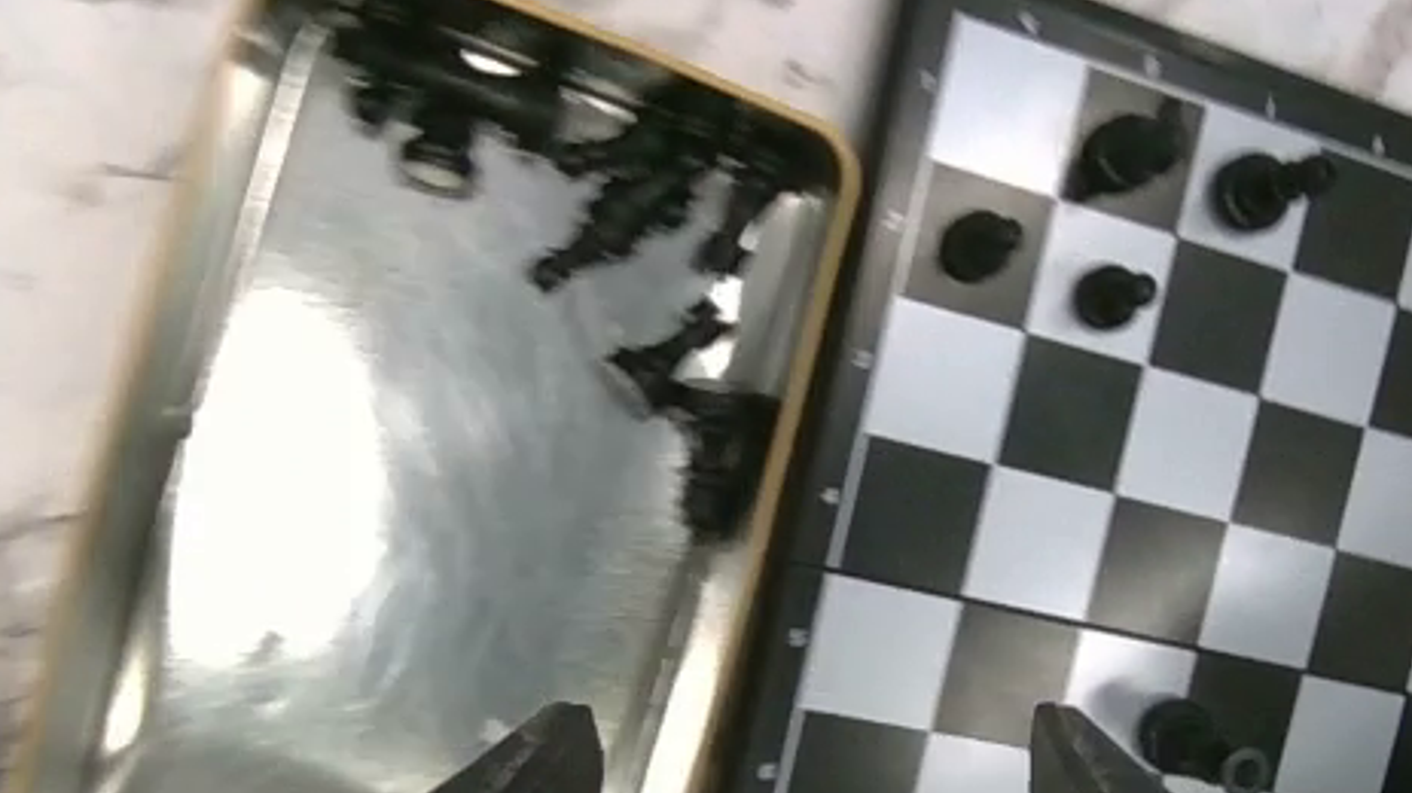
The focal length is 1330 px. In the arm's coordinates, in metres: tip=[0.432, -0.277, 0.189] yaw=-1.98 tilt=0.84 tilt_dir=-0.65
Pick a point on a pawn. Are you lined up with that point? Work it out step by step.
Pawn: pixel (1264, 184)
Where the gripper would land if lowered vertically: (655, 602)
Gap right in the image ≈ 0.139 m
Gap up in the image ≈ 0.099 m
Image right, in the arm's axes = (cos(yaw), sin(yaw)) = (cos(-1.98), sin(-1.98)) = (-0.398, -0.917)
Image up, in the arm's axes = (-sin(yaw), cos(yaw)) = (0.917, -0.398)
Move = gap right × image right + gap up × image up = 0.139 × (-0.398, -0.917) + 0.099 × (0.917, -0.398) = (0.035, -0.167) m
New position = tip + move = (0.432, -0.277) + (0.035, -0.167) = (0.467, -0.444) m
Length of the move = √(0.035² + (-0.167)²) = 0.171 m
Lined up (within 0.02 m)? 0.171 ≥ 0.02, so no
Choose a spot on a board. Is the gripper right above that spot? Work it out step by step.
Board: pixel (1306, 504)
Where the gripper would land if lowered vertically: (655, 602)
Gap right in the image ≈ 0.161 m
Gap up in the image ≈ 0.023 m
Image right, in the arm's axes = (cos(yaw), sin(yaw)) = (cos(-1.98), sin(-1.98)) = (-0.398, -0.917)
Image up, in the arm's axes = (-sin(yaw), cos(yaw)) = (0.917, -0.398)
Move = gap right × image right + gap up × image up = 0.161 × (-0.398, -0.917) + 0.023 × (0.917, -0.398) = (-0.043, -0.157) m
New position = tip + move = (0.432, -0.277) + (-0.043, -0.157) = (0.389, -0.434) m
Length of the move = √((-0.043)² + (-0.157)²) = 0.163 m
Lined up (within 0.02 m)? 0.163 ≥ 0.02, so no
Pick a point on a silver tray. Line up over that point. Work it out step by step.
Silver tray: pixel (391, 562)
Where the gripper would land if lowered vertically: (655, 602)
Gap right in the image ≈ -0.058 m
Gap up in the image ≈ 0.011 m
Image right, in the arm's axes = (cos(yaw), sin(yaw)) = (cos(-1.98), sin(-1.98)) = (-0.398, -0.917)
Image up, in the arm's axes = (-sin(yaw), cos(yaw)) = (0.917, -0.398)
Move = gap right × image right + gap up × image up = -0.058 × (-0.398, -0.917) + 0.011 × (0.917, -0.398) = (0.033, 0.049) m
New position = tip + move = (0.432, -0.277) + (0.033, 0.049) = (0.465, -0.228) m
Length of the move = √(0.033² + 0.049²) = 0.059 m
Lined up already (within 0.02 m)? 0.059 ≥ 0.02, so no
